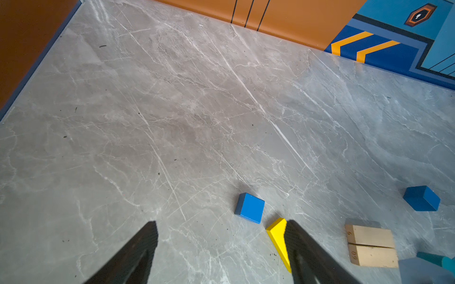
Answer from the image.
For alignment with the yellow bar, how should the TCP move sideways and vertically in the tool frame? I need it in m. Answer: right by 0.080, down by 0.130
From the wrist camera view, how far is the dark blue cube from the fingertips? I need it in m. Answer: 0.136
